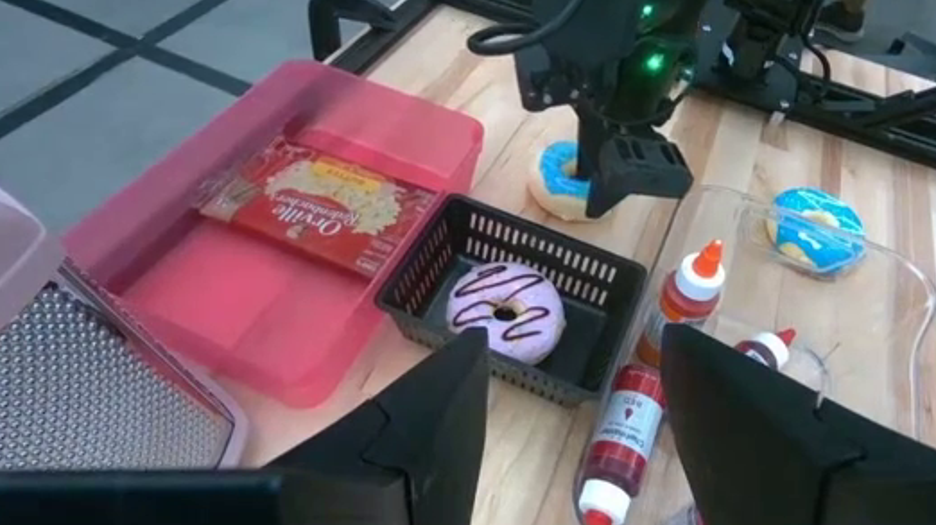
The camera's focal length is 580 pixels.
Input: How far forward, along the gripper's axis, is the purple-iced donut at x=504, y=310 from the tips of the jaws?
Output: The approach depth from the fingertips to the purple-iced donut at x=504, y=310 is about 27.7 centimeters.
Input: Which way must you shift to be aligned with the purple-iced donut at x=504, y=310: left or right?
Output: The side of the gripper that the purple-iced donut at x=504, y=310 is on is the left.
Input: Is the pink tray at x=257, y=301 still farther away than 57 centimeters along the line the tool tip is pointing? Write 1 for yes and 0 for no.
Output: 0
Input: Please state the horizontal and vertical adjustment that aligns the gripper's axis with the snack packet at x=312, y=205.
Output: The alignment correction needed for the snack packet at x=312, y=205 in the end effector's frame is 18.4 centimeters left and 7.0 centimeters down.
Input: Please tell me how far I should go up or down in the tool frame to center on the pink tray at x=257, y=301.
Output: For the arm to point straight at the pink tray at x=257, y=301, its up/down shift in the gripper frame is 12.3 centimeters down.
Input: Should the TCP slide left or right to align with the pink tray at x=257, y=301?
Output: To grasp the pink tray at x=257, y=301, the jaws have to slide left.
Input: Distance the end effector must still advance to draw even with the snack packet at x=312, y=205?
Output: Projected onto the approach axis, the distance from the fingertips to the snack packet at x=312, y=205 comes to 35.0 centimeters.
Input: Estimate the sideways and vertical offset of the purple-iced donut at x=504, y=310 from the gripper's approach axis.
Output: The in-plane displacement from the gripper axis to the purple-iced donut at x=504, y=310 amounts to 2.8 centimeters left and 12.7 centimeters down.
